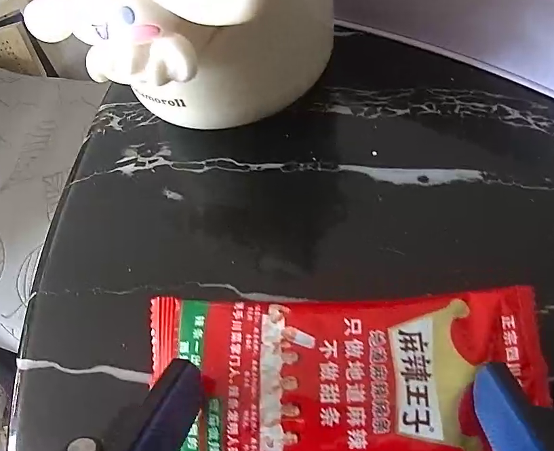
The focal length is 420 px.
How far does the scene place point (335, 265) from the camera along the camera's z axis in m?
0.165

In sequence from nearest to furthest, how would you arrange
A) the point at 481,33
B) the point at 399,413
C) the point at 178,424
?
the point at 178,424 < the point at 399,413 < the point at 481,33

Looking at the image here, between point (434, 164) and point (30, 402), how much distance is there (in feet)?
0.716

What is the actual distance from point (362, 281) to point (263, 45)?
0.102 m

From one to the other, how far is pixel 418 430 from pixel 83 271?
0.520 ft

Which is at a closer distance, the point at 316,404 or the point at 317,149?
the point at 316,404

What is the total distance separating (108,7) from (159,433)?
0.124 m

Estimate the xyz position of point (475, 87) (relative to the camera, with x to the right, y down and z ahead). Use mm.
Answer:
(108, -79, 204)

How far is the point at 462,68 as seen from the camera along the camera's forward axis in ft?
0.695

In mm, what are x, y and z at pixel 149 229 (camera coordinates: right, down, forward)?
(-59, 1, 187)

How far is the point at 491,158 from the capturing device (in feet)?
0.589

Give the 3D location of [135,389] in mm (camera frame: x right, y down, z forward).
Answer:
(-59, 64, 152)

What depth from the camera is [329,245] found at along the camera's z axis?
0.170m

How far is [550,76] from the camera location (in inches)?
7.26

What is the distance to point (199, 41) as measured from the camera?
135 millimetres

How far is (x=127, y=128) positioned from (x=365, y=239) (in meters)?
0.147

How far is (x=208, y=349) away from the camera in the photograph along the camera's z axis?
0.145m

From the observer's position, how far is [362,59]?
8.81 inches

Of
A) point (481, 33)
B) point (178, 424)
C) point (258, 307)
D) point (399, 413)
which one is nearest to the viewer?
point (178, 424)

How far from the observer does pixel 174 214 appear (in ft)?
0.621

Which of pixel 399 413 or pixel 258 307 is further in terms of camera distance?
pixel 258 307

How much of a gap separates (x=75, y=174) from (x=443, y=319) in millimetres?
199

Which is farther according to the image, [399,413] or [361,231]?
[361,231]
